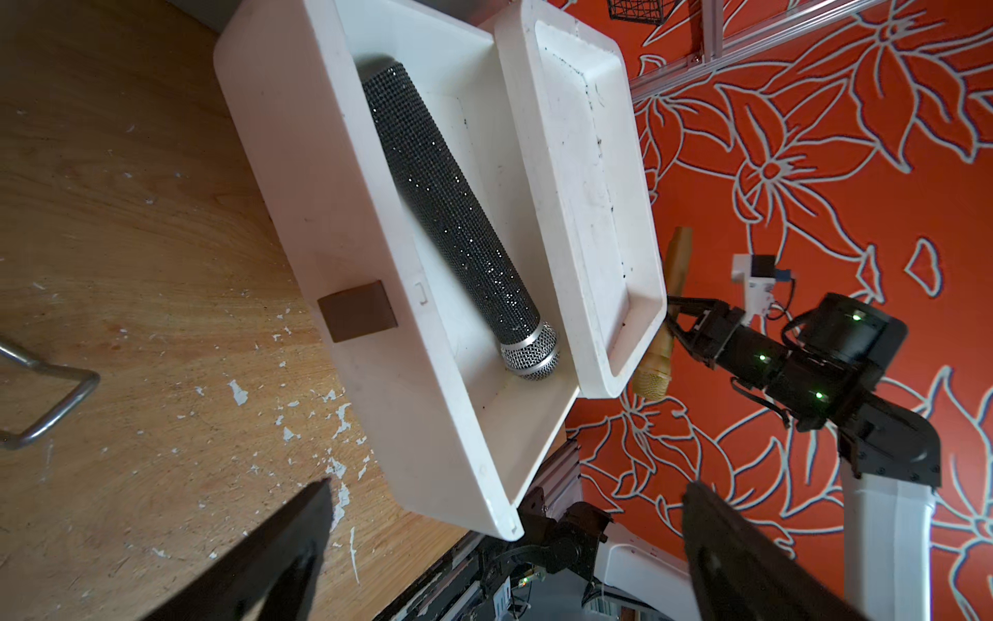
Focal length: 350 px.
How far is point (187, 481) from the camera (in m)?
0.241
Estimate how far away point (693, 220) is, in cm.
72.2
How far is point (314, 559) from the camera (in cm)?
9.0
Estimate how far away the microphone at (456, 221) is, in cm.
22.5
